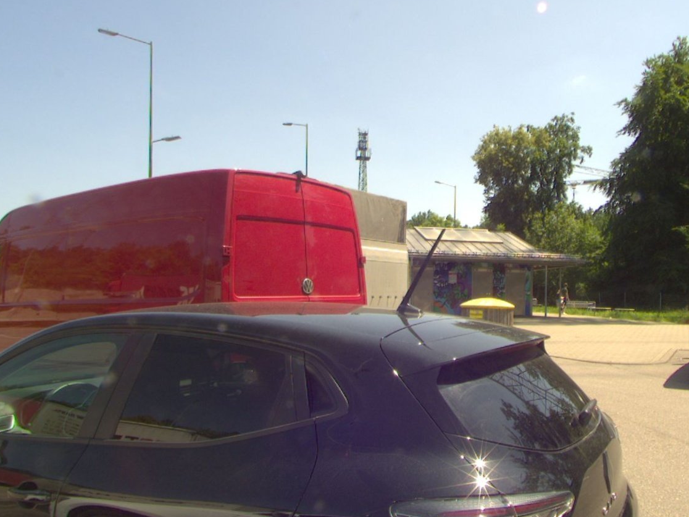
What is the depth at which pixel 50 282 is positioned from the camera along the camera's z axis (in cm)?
690

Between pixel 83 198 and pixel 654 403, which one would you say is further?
pixel 654 403

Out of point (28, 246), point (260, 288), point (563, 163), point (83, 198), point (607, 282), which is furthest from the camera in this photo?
point (563, 163)

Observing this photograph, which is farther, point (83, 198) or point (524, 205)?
point (524, 205)

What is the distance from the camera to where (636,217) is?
4815 cm

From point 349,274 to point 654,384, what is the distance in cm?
625

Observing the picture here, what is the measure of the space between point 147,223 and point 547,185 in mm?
60255

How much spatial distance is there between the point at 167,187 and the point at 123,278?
3.15ft

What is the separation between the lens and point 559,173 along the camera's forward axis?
65.1 metres

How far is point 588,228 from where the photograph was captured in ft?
212

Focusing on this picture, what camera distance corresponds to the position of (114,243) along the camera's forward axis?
20.0 feet

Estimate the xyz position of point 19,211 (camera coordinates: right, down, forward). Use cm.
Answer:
(-389, -53, 781)

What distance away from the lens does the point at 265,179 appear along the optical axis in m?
5.40

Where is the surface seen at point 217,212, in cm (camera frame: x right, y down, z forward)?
(-104, -36, 516)

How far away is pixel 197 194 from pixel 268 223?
0.63 metres

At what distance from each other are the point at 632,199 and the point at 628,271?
20.2 ft

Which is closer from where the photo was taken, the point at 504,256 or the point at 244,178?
the point at 244,178

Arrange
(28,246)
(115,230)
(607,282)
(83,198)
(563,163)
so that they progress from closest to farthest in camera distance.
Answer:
(115,230) → (83,198) → (28,246) → (607,282) → (563,163)

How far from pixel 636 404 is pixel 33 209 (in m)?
7.90

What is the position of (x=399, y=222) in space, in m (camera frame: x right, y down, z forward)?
(0.86, -0.54, 9.43)

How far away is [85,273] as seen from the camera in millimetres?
6390

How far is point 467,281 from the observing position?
29.3 meters

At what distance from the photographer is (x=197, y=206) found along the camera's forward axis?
5313 mm
